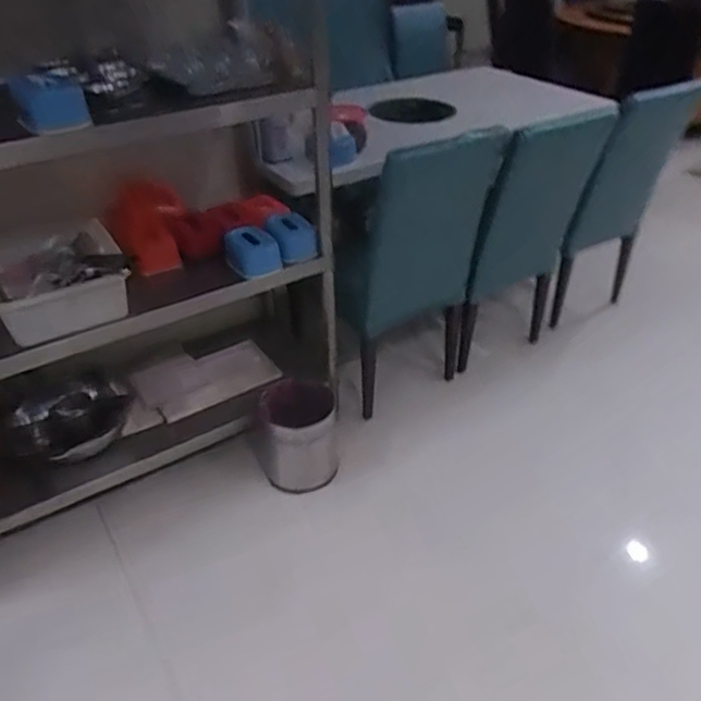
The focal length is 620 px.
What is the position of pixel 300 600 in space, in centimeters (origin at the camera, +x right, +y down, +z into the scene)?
(-12.9, 65.2, 162.4)

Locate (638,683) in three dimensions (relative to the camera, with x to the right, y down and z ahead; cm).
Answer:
(70.3, 81.2, 151.9)

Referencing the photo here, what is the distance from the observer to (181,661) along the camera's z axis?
4.834 ft

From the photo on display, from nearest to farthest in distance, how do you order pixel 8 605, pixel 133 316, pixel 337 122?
pixel 133 316, pixel 8 605, pixel 337 122

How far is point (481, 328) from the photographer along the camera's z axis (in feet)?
7.321

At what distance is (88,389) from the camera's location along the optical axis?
1530 millimetres

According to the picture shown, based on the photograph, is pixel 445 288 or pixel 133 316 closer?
pixel 133 316

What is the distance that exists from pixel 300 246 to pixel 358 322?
1.527 feet

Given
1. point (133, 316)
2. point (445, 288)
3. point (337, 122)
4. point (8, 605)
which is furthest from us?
point (445, 288)

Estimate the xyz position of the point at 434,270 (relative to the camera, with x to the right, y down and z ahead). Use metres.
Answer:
(0.249, -0.236, 1.838)

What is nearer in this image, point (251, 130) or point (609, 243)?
point (251, 130)

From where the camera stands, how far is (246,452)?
1.715 m

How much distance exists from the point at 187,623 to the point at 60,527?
1.294ft

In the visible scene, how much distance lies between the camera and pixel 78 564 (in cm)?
152.3

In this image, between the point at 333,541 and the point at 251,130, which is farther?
the point at 333,541

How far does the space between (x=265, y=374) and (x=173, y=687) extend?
32.07 inches

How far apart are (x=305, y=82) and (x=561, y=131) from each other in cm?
72.3

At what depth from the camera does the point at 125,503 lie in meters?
1.609

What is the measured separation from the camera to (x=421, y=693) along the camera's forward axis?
1462mm

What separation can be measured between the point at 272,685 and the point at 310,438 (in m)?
0.590

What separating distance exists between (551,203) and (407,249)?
45.3 centimetres

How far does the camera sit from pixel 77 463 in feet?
4.926

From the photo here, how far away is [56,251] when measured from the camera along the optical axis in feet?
4.309
